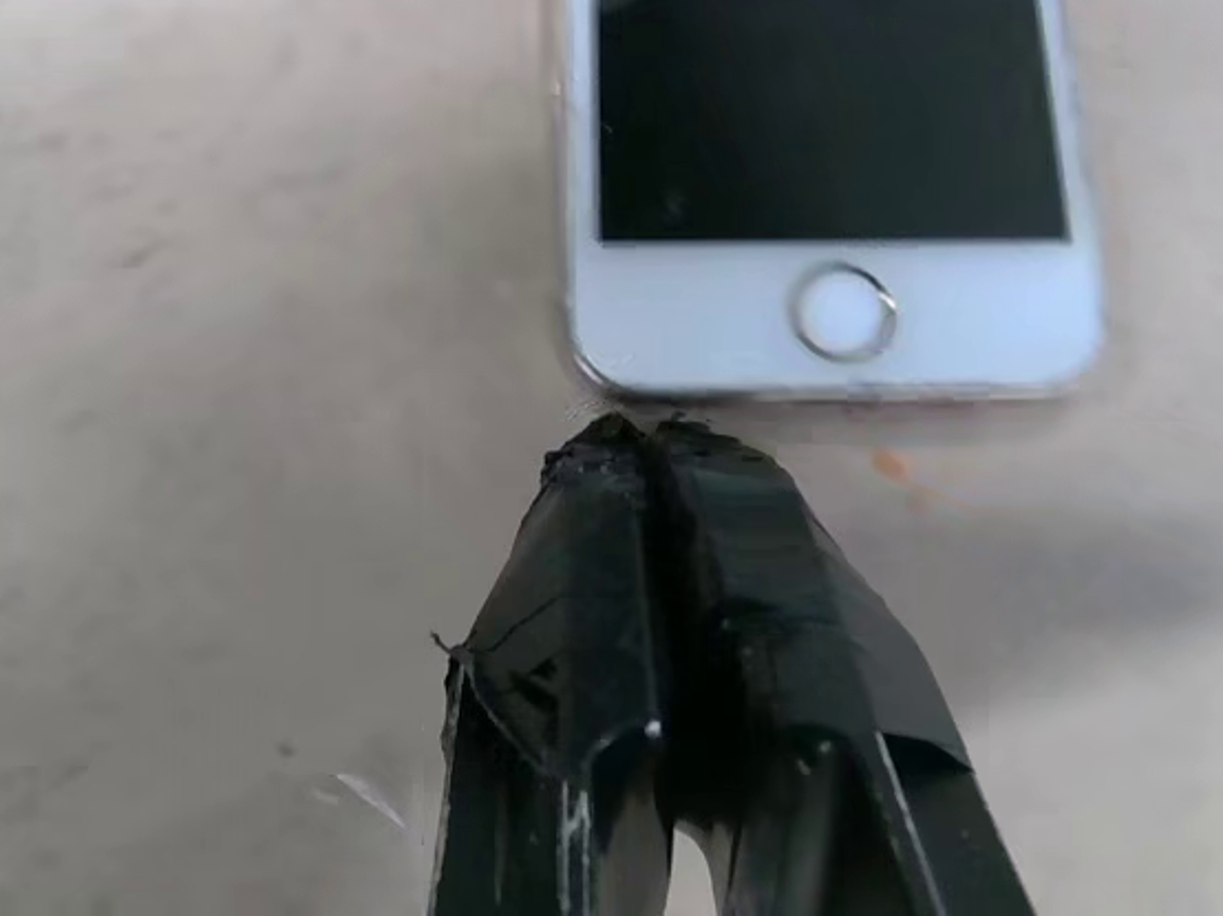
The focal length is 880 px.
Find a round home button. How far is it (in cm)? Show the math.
Location: (842, 307)
Endpoints: (845, 265), (845, 360)
Size in the image = 360 − 265 = 95 px
Real size ≈ 1.1 cm
Distance = focal length × real size ÷ size in the image = 880 × 1.1 ÷ 95 = 10.2 cm
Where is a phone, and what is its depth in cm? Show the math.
Location: (842, 243)
Endpoints: (559, 128), (1076, 128)
Size in the image = 1076 − 559 = 517 px
Real size ≈ 6.3 cm
Distance = focal length × real size ÷ size in the image = 880 × 6.3 ÷ 517 = 10.7 cm
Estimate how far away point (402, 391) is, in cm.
10.4
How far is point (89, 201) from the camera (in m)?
0.108
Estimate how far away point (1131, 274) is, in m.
0.104
